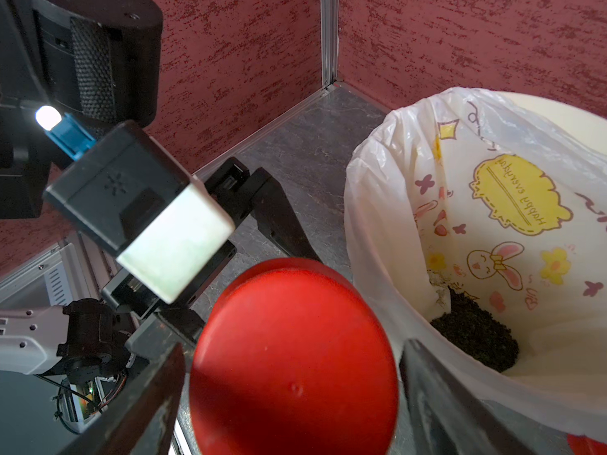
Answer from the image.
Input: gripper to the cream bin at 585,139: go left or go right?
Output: Right, I think.
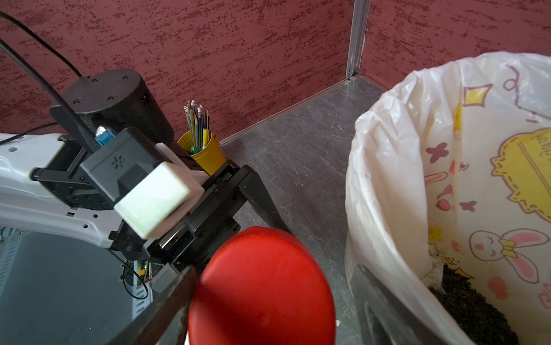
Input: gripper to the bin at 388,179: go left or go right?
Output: Right, I think.
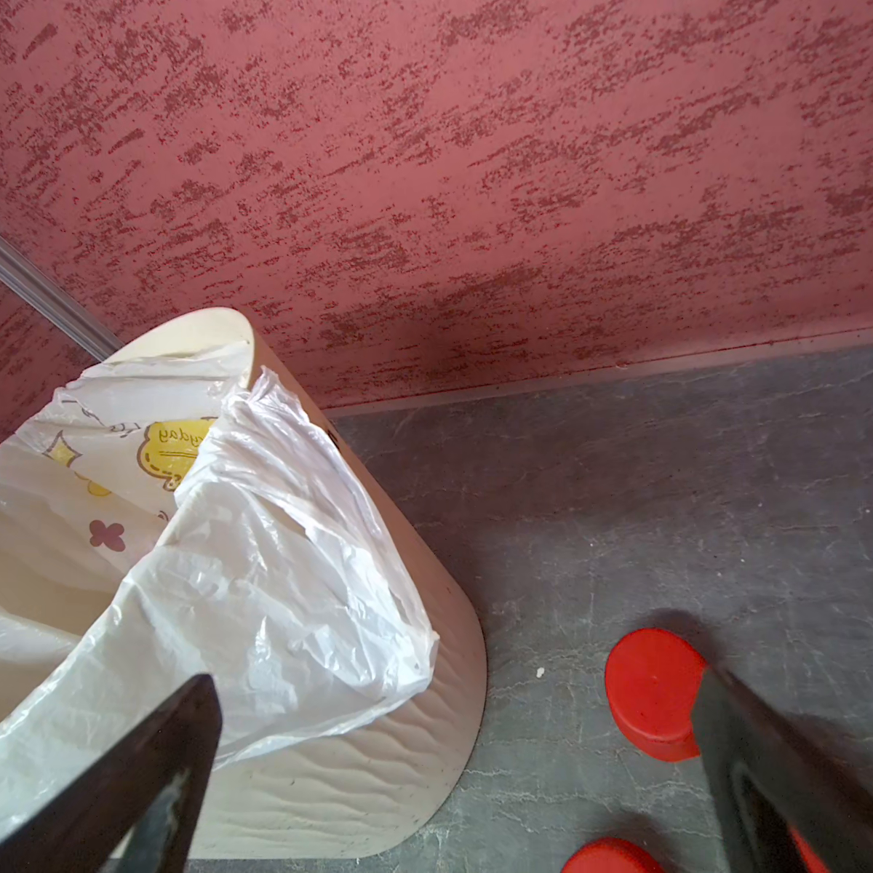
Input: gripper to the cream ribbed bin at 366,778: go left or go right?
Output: Left, I think.
